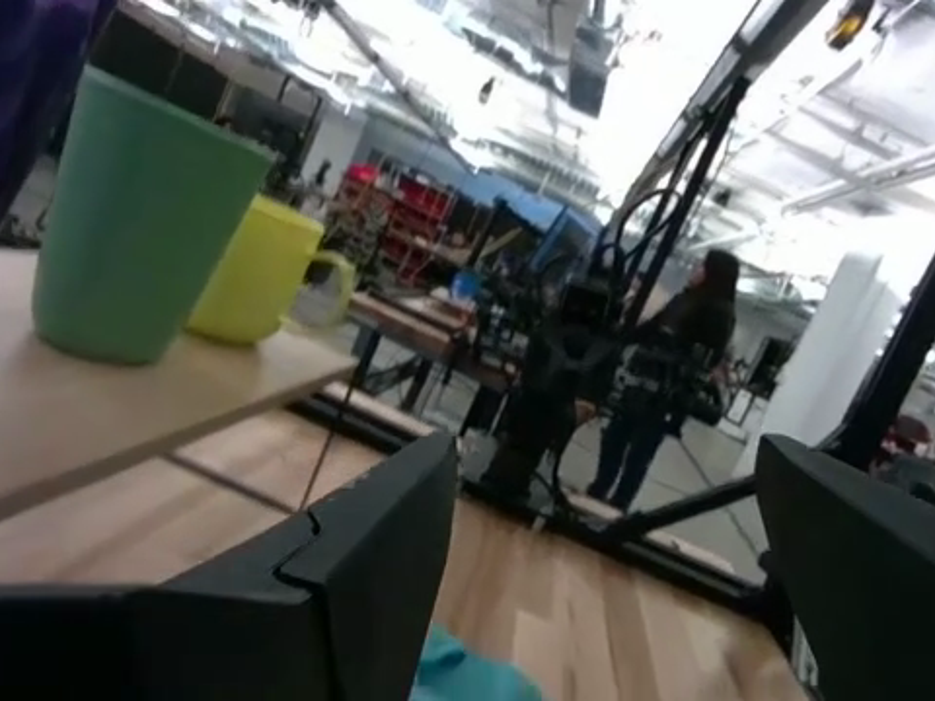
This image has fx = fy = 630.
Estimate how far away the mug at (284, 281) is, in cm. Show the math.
True span ≈ 8.8 cm
Opposite edges: (252, 341), (316, 223)
Span in the image = √((316 - 252)² + (341 - 223)²) = 134 px
Distance = focal length × true span / span in the image = 630 × 8.8 / 134 = 41.4 cm
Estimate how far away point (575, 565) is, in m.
0.695
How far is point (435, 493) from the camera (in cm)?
9.0
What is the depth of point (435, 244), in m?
5.316
